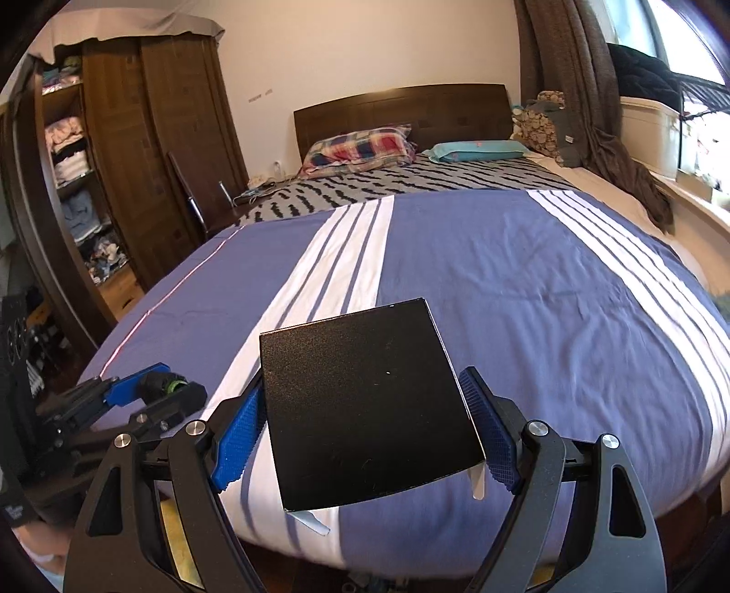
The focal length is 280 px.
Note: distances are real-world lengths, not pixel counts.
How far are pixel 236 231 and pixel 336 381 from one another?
3.356 ft

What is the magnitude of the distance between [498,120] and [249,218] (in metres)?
1.64

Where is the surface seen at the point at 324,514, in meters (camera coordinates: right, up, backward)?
(-0.035, -0.189, -0.194)

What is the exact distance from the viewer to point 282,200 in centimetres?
127.7

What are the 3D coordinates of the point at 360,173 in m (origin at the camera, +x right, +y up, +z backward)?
(-0.022, 0.689, -1.421)

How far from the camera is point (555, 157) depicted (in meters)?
1.09

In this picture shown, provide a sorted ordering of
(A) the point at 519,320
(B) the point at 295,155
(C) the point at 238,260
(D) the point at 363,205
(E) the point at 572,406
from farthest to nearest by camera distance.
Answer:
(B) the point at 295,155 → (D) the point at 363,205 → (C) the point at 238,260 → (A) the point at 519,320 → (E) the point at 572,406

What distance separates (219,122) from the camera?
64.86 inches

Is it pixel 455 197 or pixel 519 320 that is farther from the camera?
pixel 455 197

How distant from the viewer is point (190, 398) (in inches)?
5.52

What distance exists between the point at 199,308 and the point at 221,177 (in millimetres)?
1680

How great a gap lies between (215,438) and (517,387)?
10.63 inches

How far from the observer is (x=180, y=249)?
147.0 centimetres

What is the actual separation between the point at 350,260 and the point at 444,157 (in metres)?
1.10

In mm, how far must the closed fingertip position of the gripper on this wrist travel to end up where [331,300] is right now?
332

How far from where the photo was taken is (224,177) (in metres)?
1.79

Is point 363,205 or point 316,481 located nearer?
point 316,481

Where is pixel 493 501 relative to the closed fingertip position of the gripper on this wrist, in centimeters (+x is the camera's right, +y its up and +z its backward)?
(10.5, -12.9, -3.9)

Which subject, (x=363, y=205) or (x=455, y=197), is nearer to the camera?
(x=455, y=197)

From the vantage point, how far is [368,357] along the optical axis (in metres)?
0.11

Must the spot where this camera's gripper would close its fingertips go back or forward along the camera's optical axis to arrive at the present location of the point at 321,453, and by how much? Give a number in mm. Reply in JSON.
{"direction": "back", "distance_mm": 43}

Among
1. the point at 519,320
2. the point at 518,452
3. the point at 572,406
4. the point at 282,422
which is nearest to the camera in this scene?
the point at 518,452

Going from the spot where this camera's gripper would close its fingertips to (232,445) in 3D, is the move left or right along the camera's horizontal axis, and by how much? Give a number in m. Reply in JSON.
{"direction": "left", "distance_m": 0.041}

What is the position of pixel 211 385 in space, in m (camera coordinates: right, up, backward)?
(-0.215, -0.120, -0.343)

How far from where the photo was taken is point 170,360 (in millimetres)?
409

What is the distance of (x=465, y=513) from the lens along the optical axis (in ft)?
0.55

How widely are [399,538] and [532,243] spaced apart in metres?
0.56
